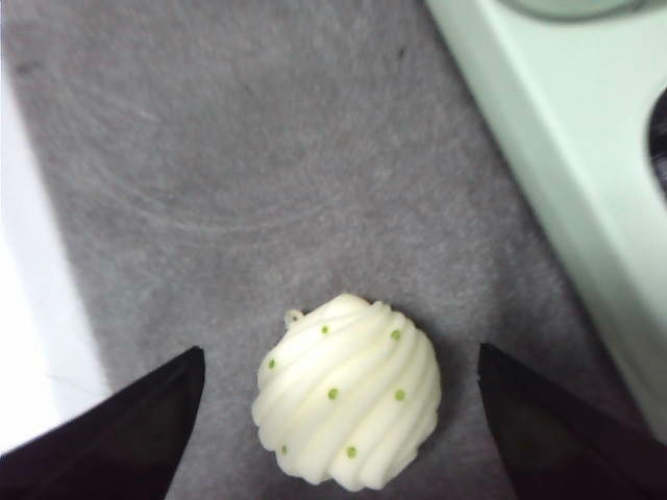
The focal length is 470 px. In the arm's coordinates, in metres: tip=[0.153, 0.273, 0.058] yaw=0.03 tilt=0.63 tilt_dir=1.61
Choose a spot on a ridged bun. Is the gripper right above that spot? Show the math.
Ridged bun: at (349, 391)
Where the gripper would land: (345, 361)
Error right in the image ≈ 0.001 m
Error up in the image ≈ -0.008 m
Image right, in the arm's axes = (cos(yaw), sin(yaw)) = (cos(0.03), sin(0.03)) = (1.000, 0.030)
Image up, in the arm's axes = (-sin(yaw), cos(yaw)) = (-0.030, 1.000)
Move = error right · image right + error up · image up = 0.001 · (1.000, 0.030) + (-0.008) · (-0.030, 1.000) = (0.001, -0.008) m
Target = tip + move = (0.153, 0.273) + (0.001, -0.008) = (0.154, 0.265) m
Distance to move = √(0.001² + (-0.008)²) = 0.008 m
Lined up (within 0.02 m)? 0.008 < 0.02, so yes
